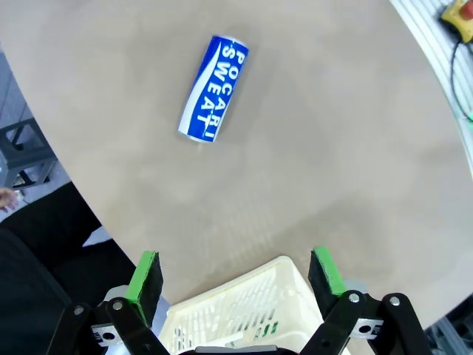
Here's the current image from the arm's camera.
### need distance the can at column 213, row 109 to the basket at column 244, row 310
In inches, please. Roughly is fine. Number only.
10

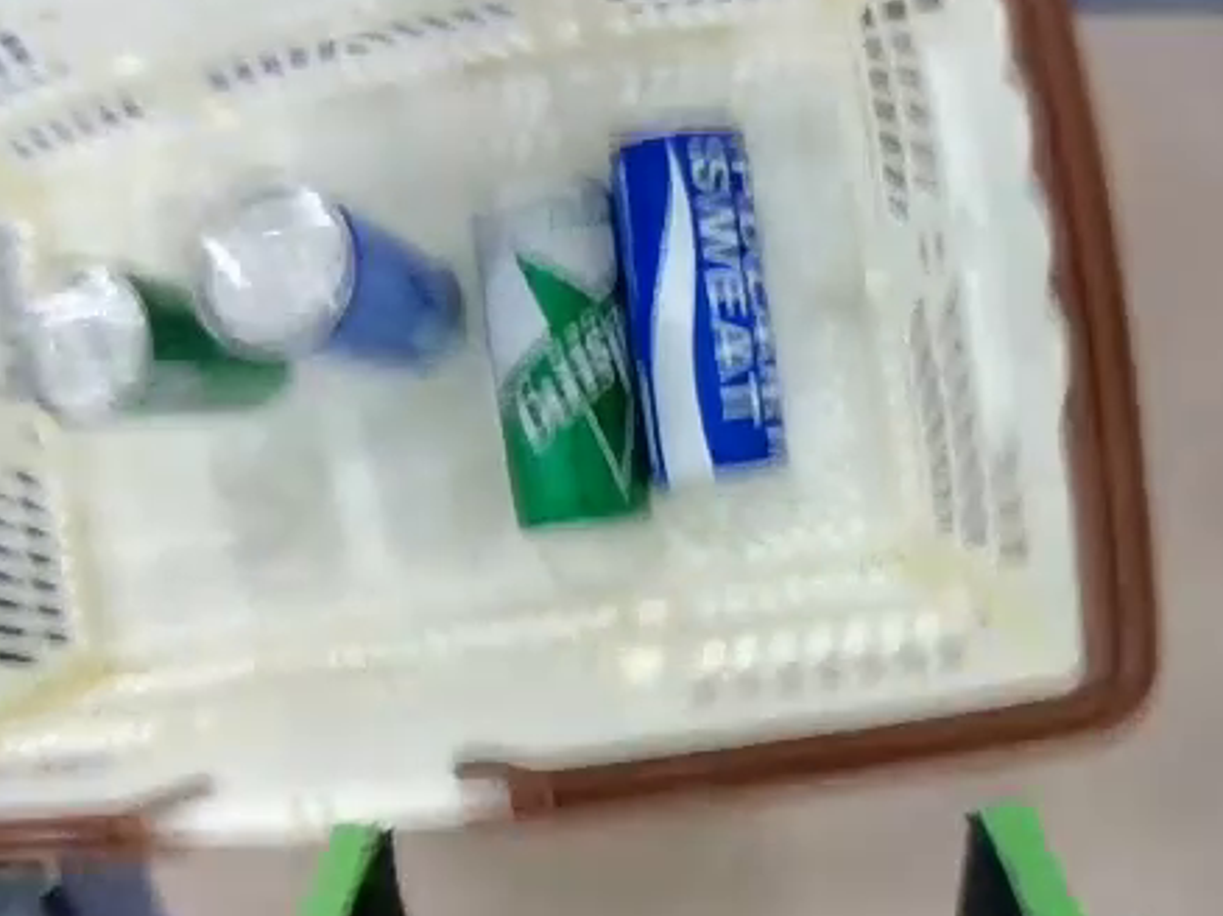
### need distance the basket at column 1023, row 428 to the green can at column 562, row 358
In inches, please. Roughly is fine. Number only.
7

